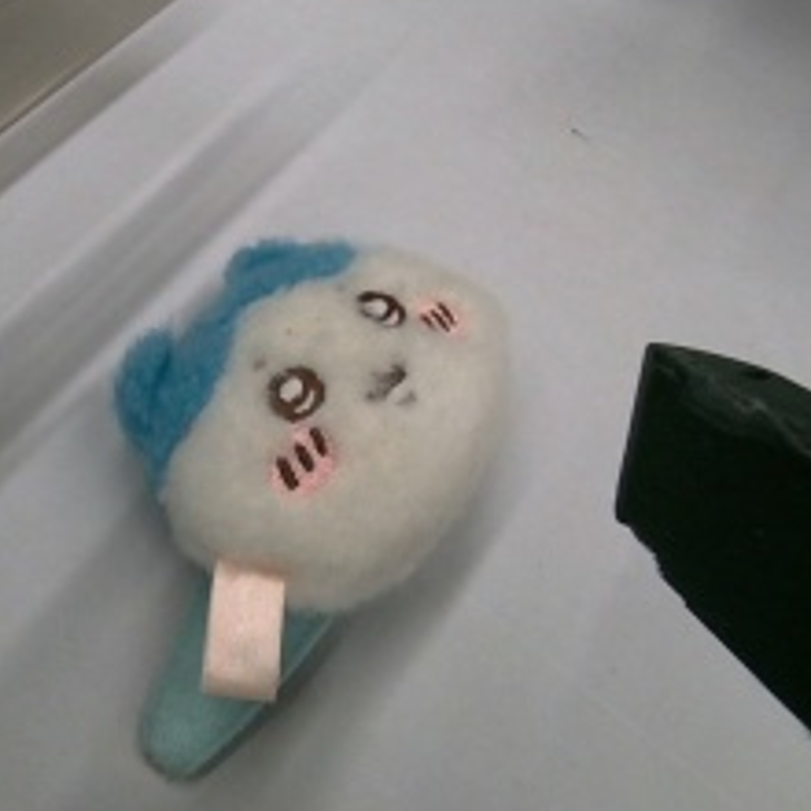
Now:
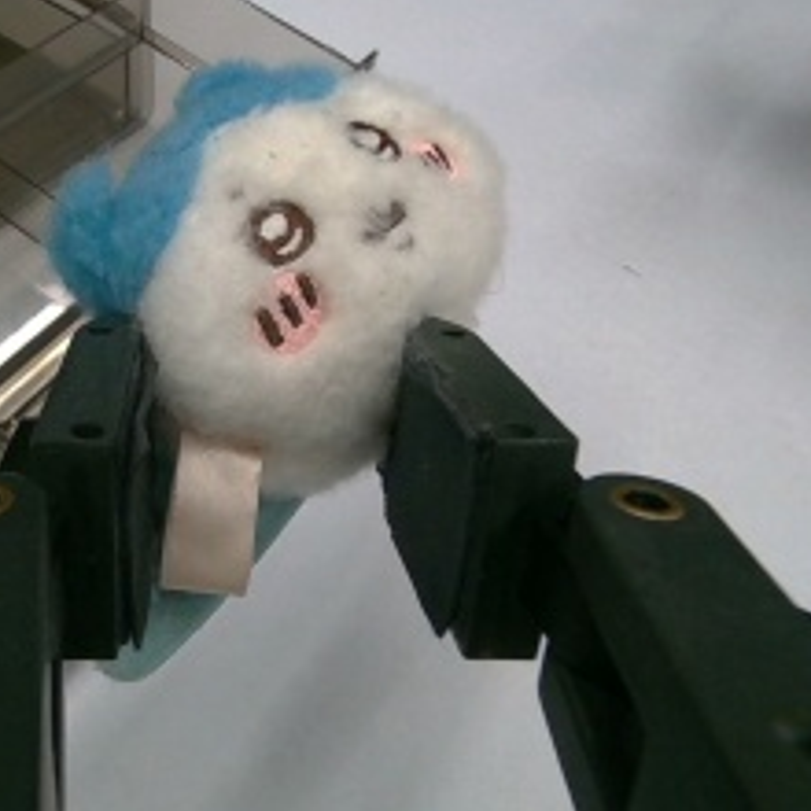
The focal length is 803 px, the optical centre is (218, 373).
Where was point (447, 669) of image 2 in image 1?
hidden
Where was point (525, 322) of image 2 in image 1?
[450, 191]
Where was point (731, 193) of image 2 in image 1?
[700, 50]
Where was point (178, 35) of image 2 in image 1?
out of view
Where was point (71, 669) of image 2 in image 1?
out of view
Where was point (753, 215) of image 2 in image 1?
[724, 76]
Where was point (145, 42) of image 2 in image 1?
out of view
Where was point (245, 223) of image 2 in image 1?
moved
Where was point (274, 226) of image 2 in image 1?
moved
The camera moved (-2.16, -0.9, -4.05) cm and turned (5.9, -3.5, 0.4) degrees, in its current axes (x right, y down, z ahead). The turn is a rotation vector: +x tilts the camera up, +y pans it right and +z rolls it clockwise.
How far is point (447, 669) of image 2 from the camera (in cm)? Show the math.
Same point in image 1: hidden, so can't triangulate
Depth ≈ 16.7 cm
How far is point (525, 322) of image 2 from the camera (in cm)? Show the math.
Same point in image 1: (450, 191)
Lens distortion: small
Without the rotation = (450, 191) rotated by (-5.9, 3.5, -0.4) degrees = (498, 272)
Parallax in y = 272 - 322 = -50 px
Pixels from centre = 272 - 373 = -101 px
Depth = (focal length × move down - pixels from centre × move ahead) / parallax = (803 × (-0.9) - (-101) × (-4.05)) / (-50) = (-722.7 - 409.05) / (-50) = -1131.75 / (-50) = 22.6 cm
